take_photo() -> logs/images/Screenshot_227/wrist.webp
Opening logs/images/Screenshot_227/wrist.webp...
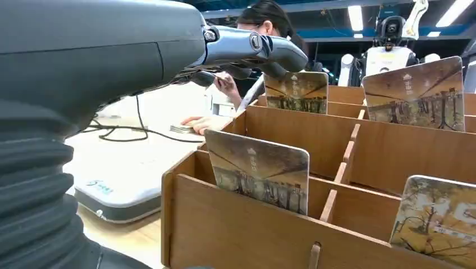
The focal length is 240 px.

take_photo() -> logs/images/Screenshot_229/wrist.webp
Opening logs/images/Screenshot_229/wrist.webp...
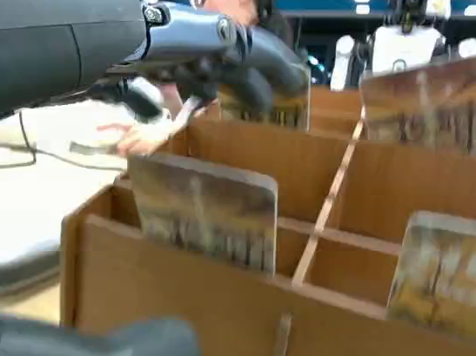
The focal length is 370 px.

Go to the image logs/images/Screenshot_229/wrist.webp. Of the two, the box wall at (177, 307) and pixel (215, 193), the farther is the box wall at (177, 307).
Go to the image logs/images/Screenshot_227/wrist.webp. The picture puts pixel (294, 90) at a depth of 21.6 cm.
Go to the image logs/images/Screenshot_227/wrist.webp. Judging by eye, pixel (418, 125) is 18.1 cm from the camera.
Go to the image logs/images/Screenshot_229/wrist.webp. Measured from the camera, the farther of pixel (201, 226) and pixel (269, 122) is pixel (269, 122).
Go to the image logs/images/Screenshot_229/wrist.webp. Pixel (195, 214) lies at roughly 13.4 cm from the camera.
